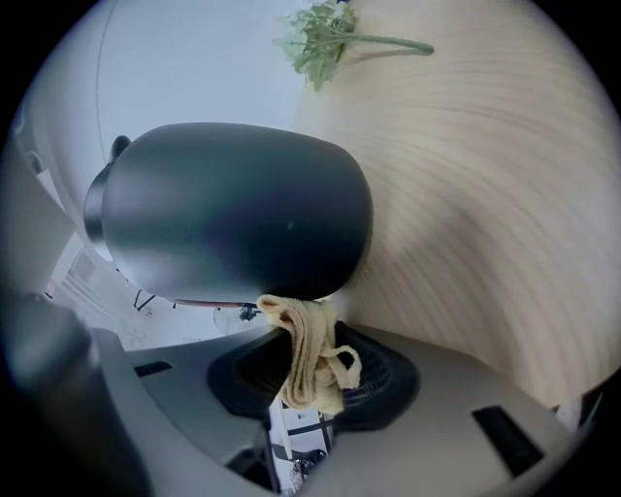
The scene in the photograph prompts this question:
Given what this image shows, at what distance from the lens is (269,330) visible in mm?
89

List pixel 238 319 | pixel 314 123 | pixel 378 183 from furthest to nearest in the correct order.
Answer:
pixel 238 319 > pixel 314 123 > pixel 378 183

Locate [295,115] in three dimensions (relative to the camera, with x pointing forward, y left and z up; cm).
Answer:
(65.8, 9.8, 75.3)

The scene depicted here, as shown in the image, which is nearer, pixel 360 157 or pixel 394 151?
pixel 394 151

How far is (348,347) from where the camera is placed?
81mm

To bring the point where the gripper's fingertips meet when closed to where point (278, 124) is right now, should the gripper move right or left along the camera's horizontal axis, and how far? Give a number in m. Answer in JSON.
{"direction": "left", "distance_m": 0.187}

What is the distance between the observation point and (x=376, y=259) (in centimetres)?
8.5

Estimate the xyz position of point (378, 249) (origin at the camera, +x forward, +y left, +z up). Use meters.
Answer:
(0.084, -0.040, 0.000)

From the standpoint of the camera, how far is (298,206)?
0.072 metres

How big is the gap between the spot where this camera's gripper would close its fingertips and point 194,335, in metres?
3.110

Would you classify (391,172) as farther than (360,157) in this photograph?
No

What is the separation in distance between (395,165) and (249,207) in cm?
8.2

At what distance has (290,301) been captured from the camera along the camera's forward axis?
9.7 centimetres

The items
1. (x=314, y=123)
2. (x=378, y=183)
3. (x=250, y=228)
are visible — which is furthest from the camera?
(x=314, y=123)

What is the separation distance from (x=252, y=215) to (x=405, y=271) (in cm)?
7.8

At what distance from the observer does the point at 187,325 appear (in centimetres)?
198.3

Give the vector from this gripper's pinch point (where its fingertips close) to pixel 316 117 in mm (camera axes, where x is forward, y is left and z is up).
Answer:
(129, -15, 316)

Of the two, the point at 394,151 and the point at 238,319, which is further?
the point at 238,319

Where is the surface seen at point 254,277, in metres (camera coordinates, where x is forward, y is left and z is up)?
(0.077, 0.032, -0.015)

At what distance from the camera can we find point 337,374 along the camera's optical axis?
7.8cm

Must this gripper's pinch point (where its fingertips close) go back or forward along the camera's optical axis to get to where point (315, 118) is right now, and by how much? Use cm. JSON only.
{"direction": "forward", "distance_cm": 13.6}

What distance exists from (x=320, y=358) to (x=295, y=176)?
116 mm

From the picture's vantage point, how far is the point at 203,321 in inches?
84.71

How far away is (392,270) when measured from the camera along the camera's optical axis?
2.90 inches

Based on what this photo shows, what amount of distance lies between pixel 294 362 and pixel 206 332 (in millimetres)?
3065

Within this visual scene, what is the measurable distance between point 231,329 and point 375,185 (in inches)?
83.08

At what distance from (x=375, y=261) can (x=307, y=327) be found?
6.3cm
